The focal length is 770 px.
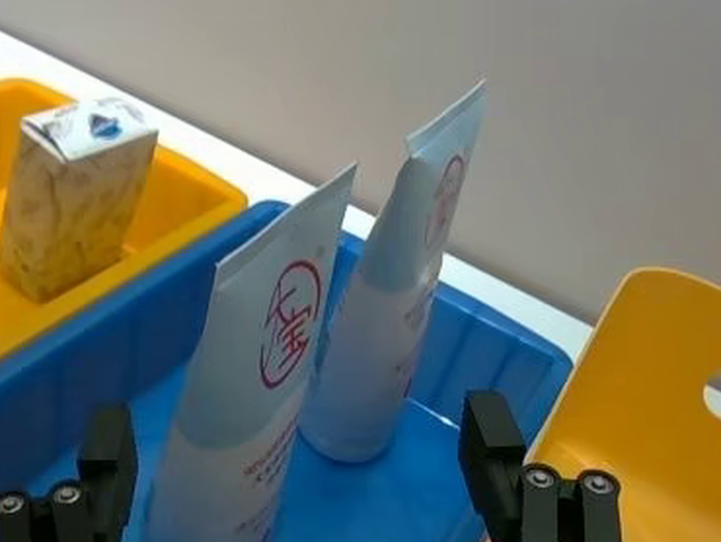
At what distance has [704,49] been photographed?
0.455m

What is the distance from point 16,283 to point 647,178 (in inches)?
14.75

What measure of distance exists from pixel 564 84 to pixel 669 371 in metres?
0.200

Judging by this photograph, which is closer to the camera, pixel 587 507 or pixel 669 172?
pixel 587 507

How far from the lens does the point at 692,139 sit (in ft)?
1.562

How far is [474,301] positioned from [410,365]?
7.0 centimetres

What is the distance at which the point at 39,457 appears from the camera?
28.4 cm

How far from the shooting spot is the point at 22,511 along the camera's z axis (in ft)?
0.454

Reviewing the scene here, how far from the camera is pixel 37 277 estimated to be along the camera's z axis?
1.198ft

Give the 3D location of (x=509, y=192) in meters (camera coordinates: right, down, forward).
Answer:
(0.098, -0.052, 0.533)

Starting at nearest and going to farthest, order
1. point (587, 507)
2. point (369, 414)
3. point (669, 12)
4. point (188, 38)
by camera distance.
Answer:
point (587, 507) < point (369, 414) < point (669, 12) < point (188, 38)

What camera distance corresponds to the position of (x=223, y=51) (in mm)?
578

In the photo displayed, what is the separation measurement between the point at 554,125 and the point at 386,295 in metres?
0.261

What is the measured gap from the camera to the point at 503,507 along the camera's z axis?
0.499 ft

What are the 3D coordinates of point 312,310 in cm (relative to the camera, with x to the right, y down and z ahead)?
(-1.3, 1.1, 20.6)

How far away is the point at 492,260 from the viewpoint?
0.556 meters

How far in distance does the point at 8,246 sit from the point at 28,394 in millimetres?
134

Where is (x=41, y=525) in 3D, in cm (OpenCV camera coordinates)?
(-6.2, 5.0, 14.0)

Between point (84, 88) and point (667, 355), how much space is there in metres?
0.465

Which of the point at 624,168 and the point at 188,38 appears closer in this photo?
the point at 624,168

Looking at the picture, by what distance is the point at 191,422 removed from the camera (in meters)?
0.194

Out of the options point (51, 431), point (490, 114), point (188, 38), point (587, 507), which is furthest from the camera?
point (188, 38)

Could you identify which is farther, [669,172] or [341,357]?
[669,172]
